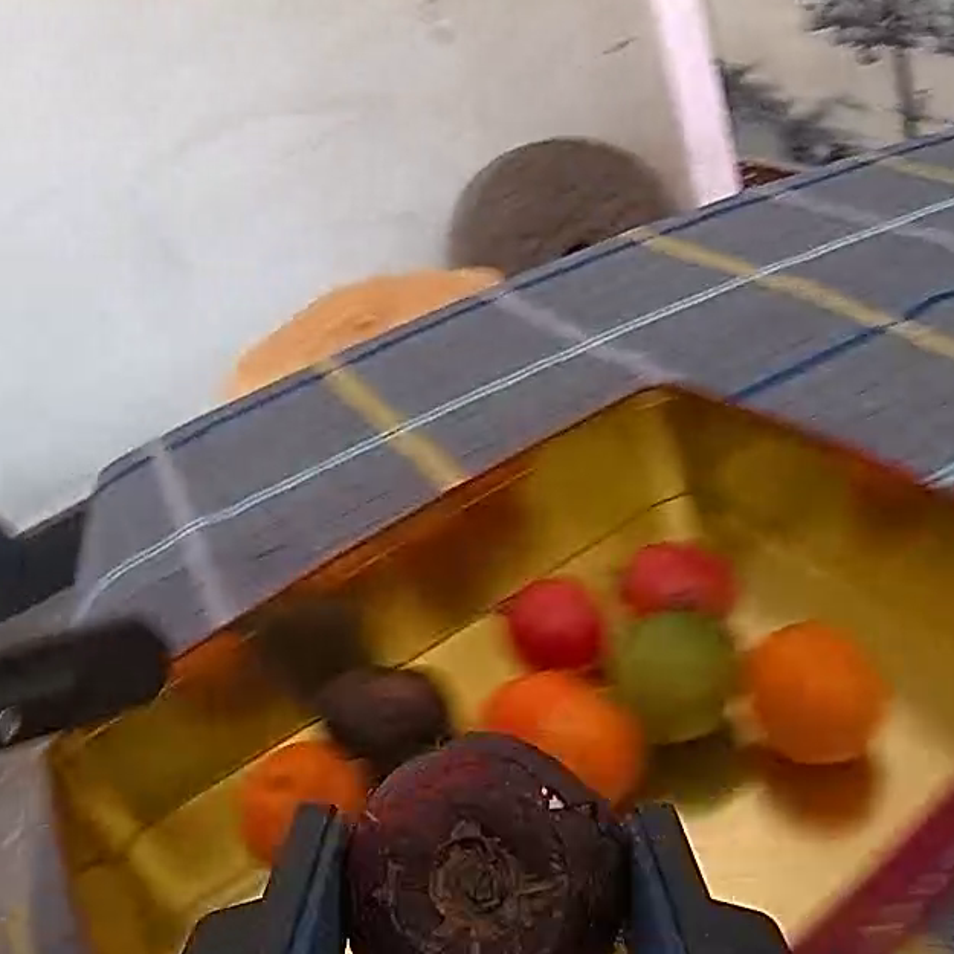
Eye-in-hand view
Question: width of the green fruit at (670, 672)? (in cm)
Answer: 3.2 cm

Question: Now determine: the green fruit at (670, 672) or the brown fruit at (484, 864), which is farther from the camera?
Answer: the green fruit

